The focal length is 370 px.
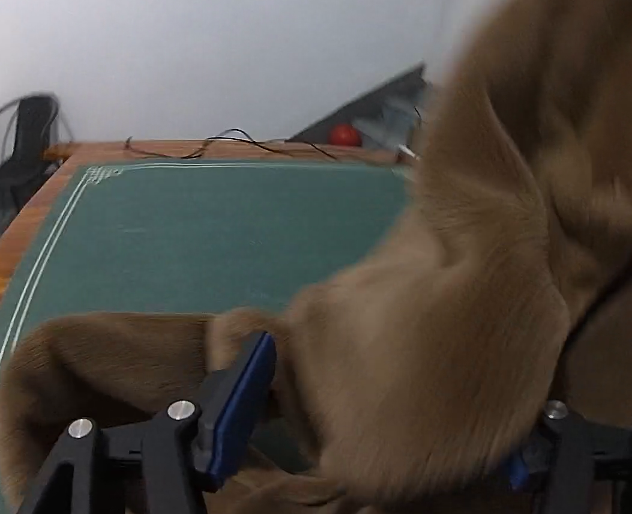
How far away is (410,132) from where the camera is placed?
85.72 inches

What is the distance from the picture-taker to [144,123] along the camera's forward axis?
1.887 meters

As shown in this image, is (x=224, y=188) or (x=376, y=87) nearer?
(x=224, y=188)

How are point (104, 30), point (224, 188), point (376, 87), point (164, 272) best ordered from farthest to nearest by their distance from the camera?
point (376, 87)
point (104, 30)
point (224, 188)
point (164, 272)

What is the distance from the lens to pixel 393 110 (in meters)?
2.347

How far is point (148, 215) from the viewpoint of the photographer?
19.98 inches

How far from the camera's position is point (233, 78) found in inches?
75.60

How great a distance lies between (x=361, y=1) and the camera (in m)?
1.871

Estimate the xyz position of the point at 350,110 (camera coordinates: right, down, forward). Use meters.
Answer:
(0.205, -0.952, 2.260)

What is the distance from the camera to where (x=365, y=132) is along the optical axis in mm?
2257

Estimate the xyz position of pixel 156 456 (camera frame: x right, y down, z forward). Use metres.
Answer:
(-0.037, 0.044, 0.068)

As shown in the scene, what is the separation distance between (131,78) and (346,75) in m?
1.325

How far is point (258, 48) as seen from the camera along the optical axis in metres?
1.872

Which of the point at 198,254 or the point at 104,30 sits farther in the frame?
the point at 104,30

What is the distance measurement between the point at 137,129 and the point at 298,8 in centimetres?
117.0

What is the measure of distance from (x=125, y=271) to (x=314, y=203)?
34.4 cm

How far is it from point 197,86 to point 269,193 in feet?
5.333
